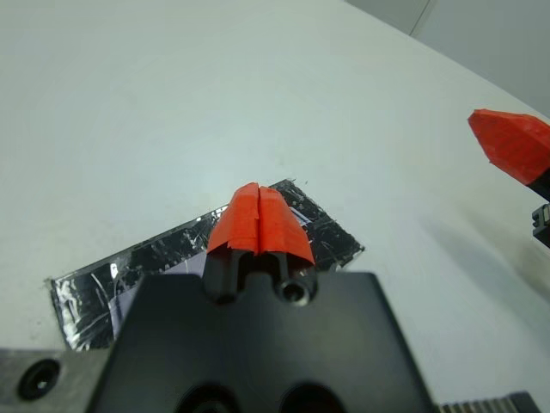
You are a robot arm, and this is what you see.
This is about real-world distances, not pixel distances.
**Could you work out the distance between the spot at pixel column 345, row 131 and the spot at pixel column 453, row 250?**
about 14.8 cm

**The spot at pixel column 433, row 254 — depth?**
about 18.5 cm

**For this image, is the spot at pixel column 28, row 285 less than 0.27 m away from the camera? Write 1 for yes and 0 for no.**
1

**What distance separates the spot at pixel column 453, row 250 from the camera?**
about 19.3 cm

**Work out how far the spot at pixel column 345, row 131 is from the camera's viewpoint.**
about 26.8 cm

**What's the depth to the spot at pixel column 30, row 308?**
about 10.6 cm

